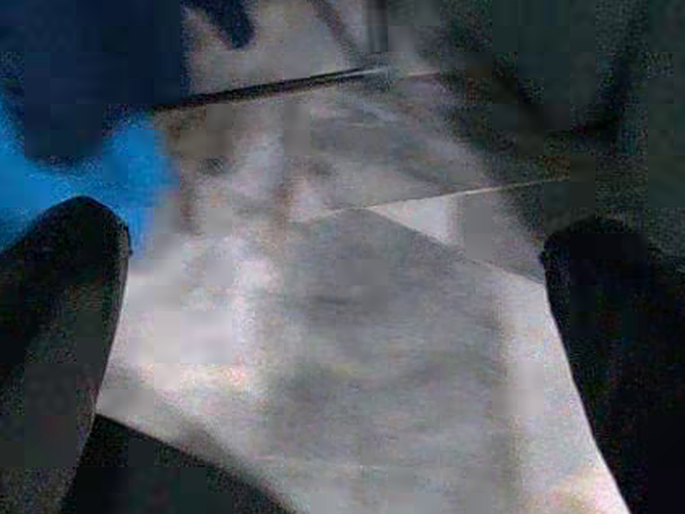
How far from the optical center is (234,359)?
2.820ft

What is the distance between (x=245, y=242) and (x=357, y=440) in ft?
1.11

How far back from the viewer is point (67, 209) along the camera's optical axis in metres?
0.09

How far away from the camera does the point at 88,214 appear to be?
3.51 inches

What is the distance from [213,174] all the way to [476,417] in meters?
0.56

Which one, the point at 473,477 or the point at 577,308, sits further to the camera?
the point at 473,477

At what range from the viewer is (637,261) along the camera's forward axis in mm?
84

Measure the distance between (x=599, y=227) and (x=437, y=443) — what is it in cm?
72.6

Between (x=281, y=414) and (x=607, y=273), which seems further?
(x=281, y=414)

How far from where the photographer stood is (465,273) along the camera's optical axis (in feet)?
3.02

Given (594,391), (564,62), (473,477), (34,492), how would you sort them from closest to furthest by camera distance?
(34,492), (594,391), (473,477), (564,62)

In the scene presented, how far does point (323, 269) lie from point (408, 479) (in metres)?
0.31

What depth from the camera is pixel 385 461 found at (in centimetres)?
77.4

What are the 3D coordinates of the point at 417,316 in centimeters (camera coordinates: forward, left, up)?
(88.3, -9.8, -7.8)

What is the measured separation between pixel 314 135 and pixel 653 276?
1.05 m

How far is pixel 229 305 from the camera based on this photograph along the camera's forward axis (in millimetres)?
907

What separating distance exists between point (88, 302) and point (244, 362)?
2.599ft

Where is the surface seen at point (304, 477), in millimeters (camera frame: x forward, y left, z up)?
(766, 44, -252)

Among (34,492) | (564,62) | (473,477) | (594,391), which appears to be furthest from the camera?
(564,62)

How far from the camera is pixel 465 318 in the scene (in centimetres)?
87.8

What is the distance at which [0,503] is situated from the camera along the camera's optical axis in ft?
0.21

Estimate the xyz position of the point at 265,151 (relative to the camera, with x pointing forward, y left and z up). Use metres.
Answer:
(1.087, 0.128, 0.176)

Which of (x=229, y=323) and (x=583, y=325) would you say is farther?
(x=229, y=323)
